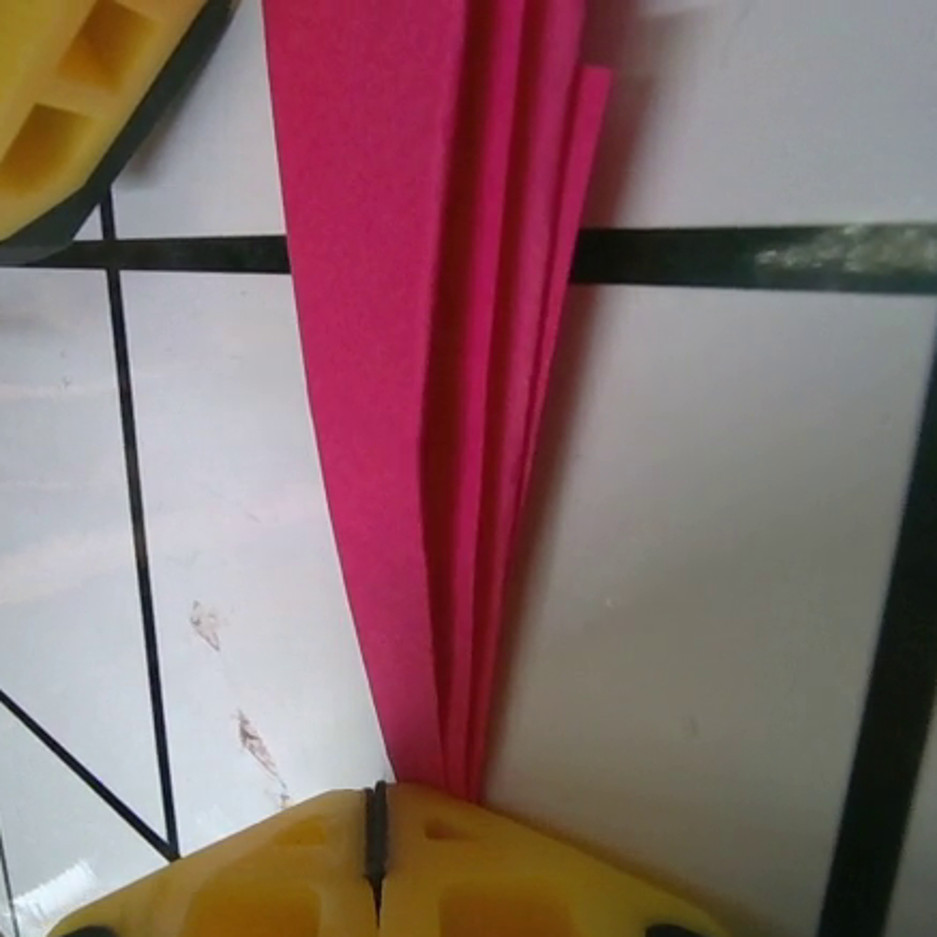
> open gripper how much for the glossy tile seen at column 715, row 524?
(1) 1 centimeter (2) 6 centimeters (3) 3 centimeters (4) 12 centimeters
3
> What is the distance between the camera and the glossy tile seen at column 715, row 524?
(1) 6 centimeters (2) 9 centimeters
1
